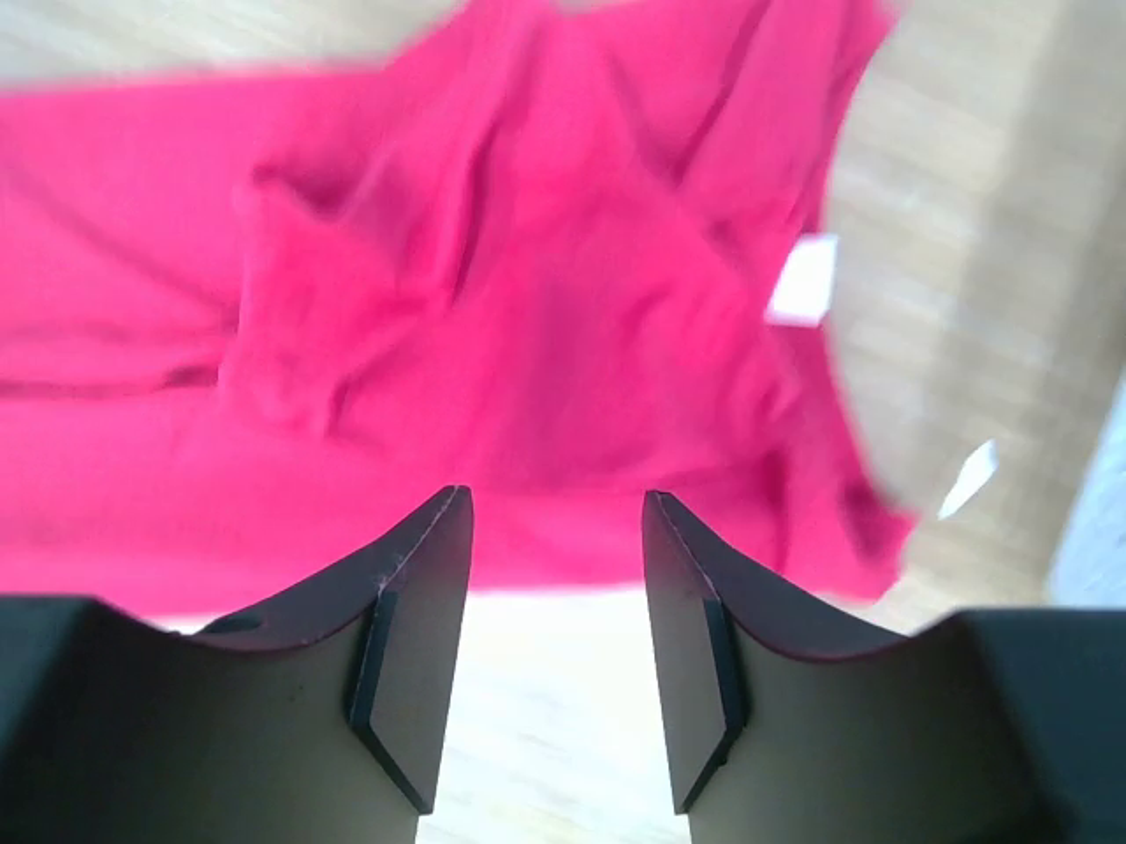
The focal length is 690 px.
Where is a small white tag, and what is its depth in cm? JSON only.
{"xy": [803, 291], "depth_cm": 24.6}
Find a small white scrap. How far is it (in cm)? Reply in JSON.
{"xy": [979, 466], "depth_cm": 25.4}
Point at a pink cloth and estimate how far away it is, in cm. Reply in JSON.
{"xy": [307, 299], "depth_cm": 24.6}
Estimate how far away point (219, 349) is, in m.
0.252
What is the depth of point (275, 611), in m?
0.081
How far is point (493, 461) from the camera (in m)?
0.254
